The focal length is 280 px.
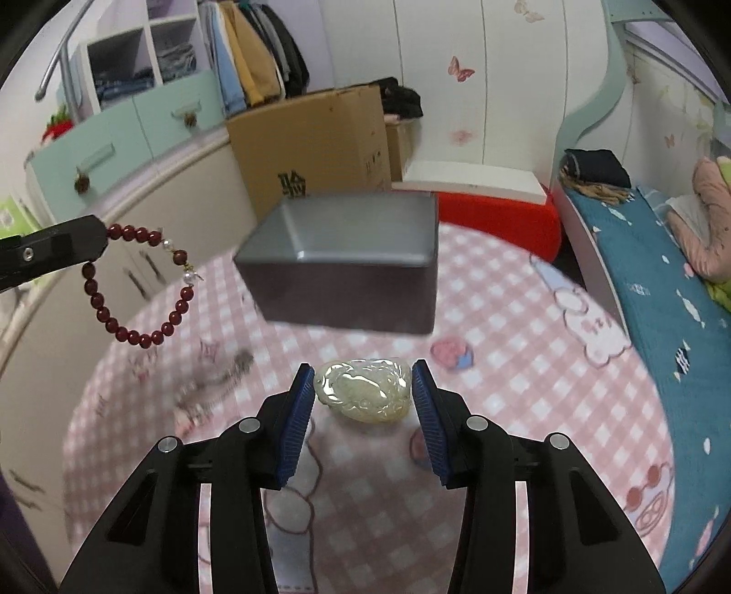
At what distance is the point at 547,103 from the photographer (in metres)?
0.850

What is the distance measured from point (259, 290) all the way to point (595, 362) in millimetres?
267

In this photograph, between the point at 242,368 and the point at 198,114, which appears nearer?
the point at 242,368

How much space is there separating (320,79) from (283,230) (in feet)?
4.383

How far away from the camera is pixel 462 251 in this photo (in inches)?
10.36

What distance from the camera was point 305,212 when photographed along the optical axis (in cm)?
25.2

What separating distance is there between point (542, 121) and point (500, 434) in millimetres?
1515

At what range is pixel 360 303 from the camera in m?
0.191

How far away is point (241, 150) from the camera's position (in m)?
0.793

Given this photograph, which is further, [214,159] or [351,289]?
[214,159]

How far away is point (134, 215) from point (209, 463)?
31.24 inches

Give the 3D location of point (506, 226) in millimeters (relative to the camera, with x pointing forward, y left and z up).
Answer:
(1078, -634, 335)

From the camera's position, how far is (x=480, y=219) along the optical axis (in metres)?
1.102

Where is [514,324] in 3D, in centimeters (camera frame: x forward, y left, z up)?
(19.6, -12.0, -1.6)

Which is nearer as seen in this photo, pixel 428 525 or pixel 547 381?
pixel 428 525

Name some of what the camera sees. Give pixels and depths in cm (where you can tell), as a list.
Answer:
- pale green carved jade pendant [366,395]: 11.4 cm
- bracelet [142,338]
- pink chequered cloth [503,366]: 17.5 cm

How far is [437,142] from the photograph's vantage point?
48.67 inches

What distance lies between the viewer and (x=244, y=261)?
0.608 ft
